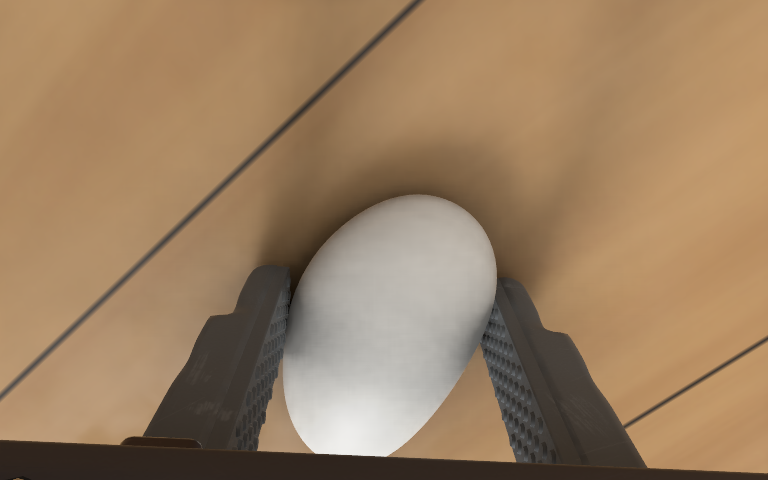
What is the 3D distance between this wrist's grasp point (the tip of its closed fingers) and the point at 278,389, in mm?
45

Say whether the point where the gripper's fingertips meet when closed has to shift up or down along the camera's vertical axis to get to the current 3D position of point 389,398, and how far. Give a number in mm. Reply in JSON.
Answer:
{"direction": "down", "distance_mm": 22}

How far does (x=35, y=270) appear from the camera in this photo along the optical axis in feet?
0.520

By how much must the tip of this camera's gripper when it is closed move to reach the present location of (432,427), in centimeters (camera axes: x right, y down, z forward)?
(1.5, 4.2, 1.8)

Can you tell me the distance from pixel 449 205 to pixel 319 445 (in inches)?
3.01

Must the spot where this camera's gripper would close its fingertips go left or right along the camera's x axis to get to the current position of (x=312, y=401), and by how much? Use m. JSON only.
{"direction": "left", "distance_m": 0.020}

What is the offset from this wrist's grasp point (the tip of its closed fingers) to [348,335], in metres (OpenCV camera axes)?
(-0.010, 0.006, -0.022)

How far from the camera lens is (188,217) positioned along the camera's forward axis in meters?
0.152

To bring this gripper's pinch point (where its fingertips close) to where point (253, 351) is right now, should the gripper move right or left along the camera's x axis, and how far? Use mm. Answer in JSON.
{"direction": "left", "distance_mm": 28}

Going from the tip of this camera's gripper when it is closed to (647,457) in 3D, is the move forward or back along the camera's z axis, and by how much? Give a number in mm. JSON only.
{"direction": "forward", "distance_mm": 24}

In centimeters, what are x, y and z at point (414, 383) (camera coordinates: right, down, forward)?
(0.8, 3.6, 14.2)

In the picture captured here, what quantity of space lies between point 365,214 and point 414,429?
59mm

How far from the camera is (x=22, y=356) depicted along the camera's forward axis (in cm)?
17.0

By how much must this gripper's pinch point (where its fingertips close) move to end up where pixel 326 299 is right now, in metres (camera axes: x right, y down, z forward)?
(-0.015, -0.003, -0.021)

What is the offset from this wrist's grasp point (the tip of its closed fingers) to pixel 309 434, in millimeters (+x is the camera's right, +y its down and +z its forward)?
(-21, 36, -4)

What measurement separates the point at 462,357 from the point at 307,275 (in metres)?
0.045

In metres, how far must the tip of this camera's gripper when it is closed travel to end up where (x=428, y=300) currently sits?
0.028

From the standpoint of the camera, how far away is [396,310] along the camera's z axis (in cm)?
13.8

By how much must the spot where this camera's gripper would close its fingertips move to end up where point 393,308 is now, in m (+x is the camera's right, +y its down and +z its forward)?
(0.002, -0.001, -0.025)

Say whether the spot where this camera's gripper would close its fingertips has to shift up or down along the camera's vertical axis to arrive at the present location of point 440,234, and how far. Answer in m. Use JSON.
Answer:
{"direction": "up", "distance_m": 0.019}
